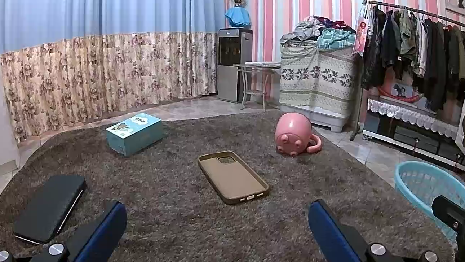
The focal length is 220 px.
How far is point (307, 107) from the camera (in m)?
2.113
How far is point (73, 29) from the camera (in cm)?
171.3
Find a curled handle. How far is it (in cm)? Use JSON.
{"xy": [317, 144], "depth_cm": 43.7}
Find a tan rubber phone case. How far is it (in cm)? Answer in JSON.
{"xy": [233, 176], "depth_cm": 36.9}
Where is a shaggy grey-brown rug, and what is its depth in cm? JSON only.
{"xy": [216, 257], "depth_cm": 22.0}
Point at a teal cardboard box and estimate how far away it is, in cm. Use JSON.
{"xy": [134, 133], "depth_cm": 42.8}
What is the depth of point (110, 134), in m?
0.428
